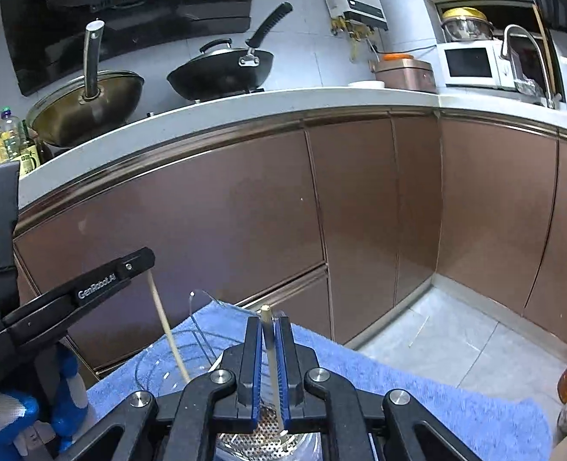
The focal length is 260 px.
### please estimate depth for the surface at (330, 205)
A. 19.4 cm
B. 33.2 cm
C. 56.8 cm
C

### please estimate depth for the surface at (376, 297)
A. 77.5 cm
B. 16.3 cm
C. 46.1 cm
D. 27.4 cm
A

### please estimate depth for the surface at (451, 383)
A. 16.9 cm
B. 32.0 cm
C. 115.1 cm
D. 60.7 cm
D

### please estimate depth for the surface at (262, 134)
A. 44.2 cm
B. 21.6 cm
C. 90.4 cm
A

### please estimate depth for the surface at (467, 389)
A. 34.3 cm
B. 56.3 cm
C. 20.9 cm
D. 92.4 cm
B

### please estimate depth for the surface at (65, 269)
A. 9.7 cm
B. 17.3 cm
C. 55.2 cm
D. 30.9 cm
D

